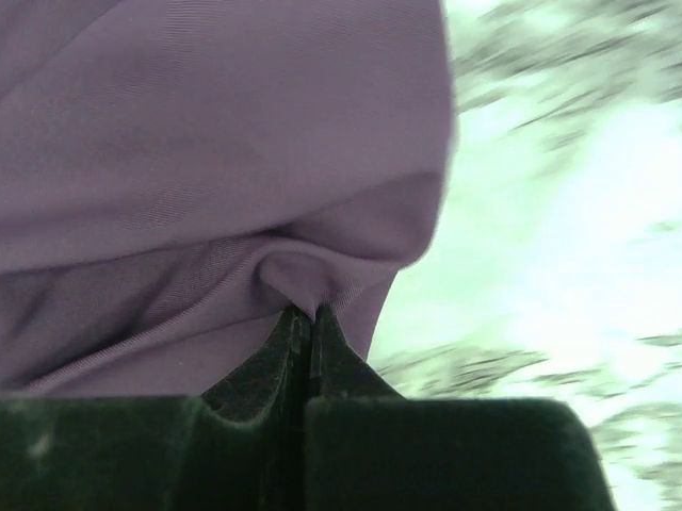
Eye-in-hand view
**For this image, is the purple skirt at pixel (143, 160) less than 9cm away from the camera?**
no

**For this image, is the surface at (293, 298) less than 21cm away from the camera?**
yes

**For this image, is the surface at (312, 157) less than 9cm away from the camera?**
no

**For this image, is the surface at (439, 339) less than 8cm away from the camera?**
no

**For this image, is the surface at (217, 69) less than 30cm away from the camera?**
yes

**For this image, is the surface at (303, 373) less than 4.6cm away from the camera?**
no

